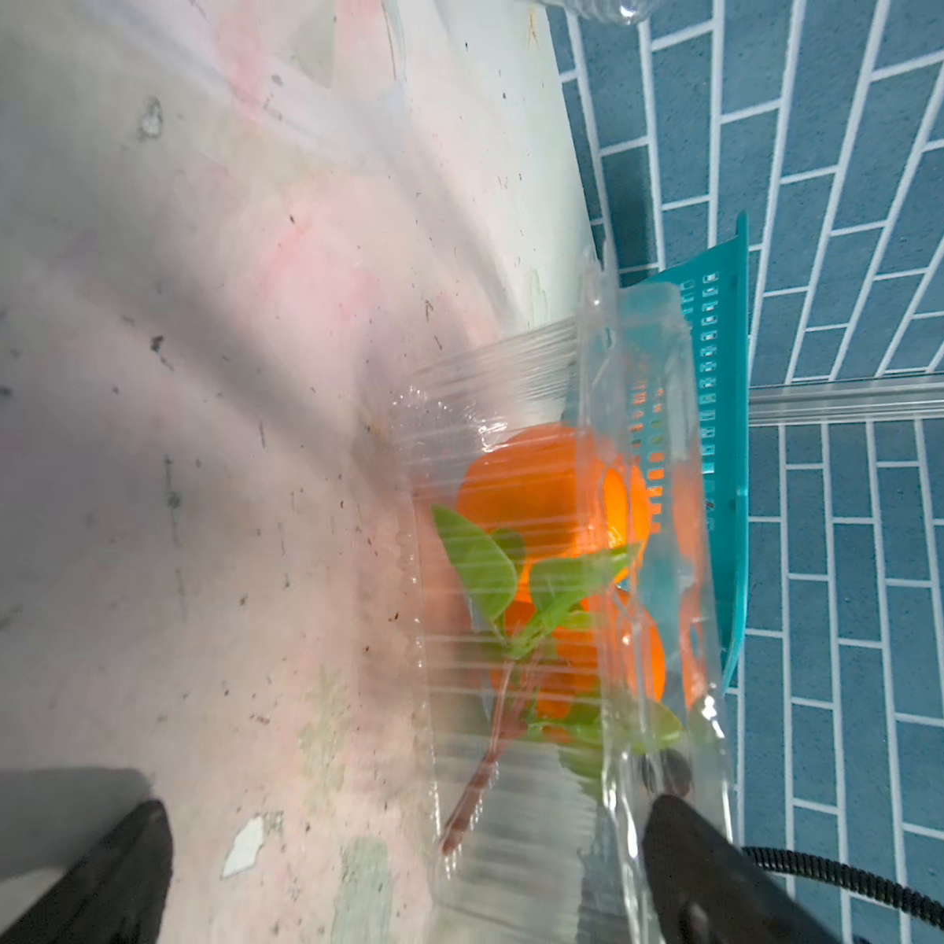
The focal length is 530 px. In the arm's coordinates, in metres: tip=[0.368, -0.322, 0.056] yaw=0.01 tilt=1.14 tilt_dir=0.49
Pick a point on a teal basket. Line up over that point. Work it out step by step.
Teal basket: pixel (711, 277)
Spot straight below the gripper: (244, 751)
Offset right in the picture ≈ 0.304 m
Offset up in the picture ≈ 0.174 m
Picture right, in the arm's axes = (cos(yaw), sin(yaw)) = (cos(0.01), sin(0.01)) = (1.000, 0.010)
Picture up, in the arm's axes = (-sin(yaw), cos(yaw)) = (-0.010, 1.000)
Move = offset right × picture right + offset up × picture up = 0.304 × (1.000, 0.010) + 0.174 × (-0.010, 1.000) = (0.302, 0.177) m
New position = tip + move = (0.368, -0.322) + (0.302, 0.177) = (0.670, -0.145) m
Length of the move = √(0.302² + 0.177²) = 0.350 m
Lined up before moving (within 0.02 m)? 0.350 ≥ 0.02, so no
